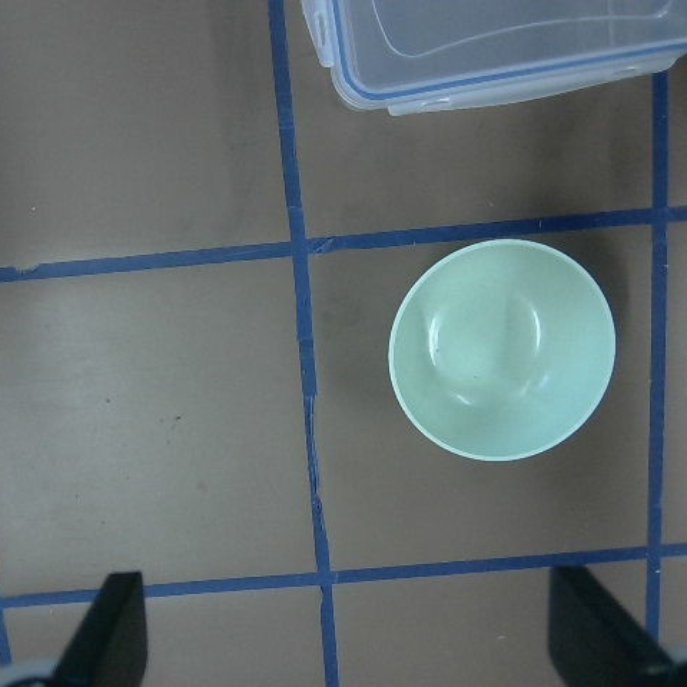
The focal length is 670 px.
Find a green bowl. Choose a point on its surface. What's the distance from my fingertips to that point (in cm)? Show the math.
Where the fingertips would meet: at (342, 583), depth ≈ 16.0 cm
Green bowl: at (501, 348), depth ≈ 45.0 cm
Ahead = object depth - fingertip depth = 45.0 - 16.0 = 29.0 cm
Right of the fingertips ≈ 12.9 cm
Down from the fingertips ≈ -5.4 cm
Distance = sqrt(ahead^2 + right^2 + down^2) = sqrt(29.0^2 + 12.9^2 + (-5.4)^2) = 32.2 cm
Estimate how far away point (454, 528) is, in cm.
48.1
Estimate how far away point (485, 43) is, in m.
0.348
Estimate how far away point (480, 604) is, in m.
0.491
